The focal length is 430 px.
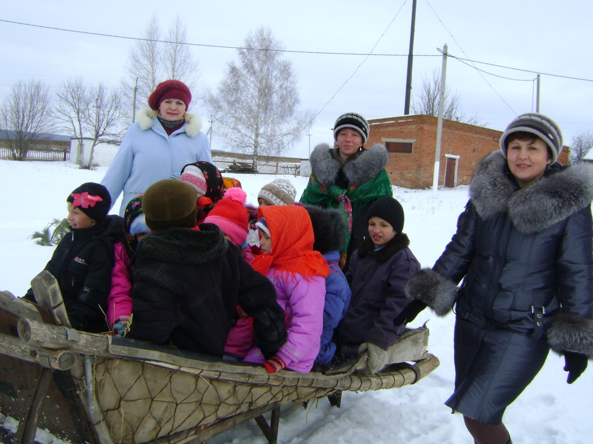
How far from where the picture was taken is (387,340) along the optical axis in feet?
7.62

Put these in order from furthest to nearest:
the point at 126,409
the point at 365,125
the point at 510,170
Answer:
the point at 365,125 > the point at 510,170 > the point at 126,409

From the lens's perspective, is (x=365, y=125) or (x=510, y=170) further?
(x=365, y=125)

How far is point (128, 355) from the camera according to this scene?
1.49 metres

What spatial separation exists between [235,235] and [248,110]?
26.6 metres

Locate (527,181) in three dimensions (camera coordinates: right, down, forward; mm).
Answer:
(1085, -189, 2047)

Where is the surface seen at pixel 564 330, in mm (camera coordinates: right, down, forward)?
(1079, 438, 1762)

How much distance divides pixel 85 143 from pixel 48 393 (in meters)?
27.6

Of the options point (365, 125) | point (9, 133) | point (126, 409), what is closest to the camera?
point (126, 409)

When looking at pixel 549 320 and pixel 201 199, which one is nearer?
pixel 549 320

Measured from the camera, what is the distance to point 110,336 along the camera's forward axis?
1.46 meters

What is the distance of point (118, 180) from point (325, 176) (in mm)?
1548

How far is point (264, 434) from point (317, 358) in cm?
54

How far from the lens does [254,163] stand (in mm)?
27529

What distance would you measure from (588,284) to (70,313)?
2310 mm

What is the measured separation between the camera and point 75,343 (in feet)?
4.44

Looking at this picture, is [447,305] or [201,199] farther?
[201,199]

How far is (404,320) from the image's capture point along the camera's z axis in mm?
2196

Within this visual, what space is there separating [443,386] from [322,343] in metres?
1.47

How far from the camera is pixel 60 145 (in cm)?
2987

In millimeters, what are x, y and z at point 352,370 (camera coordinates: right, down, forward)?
(299, 798, 2314)

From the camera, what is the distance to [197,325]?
1754 millimetres

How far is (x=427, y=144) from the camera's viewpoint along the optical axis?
2120 cm
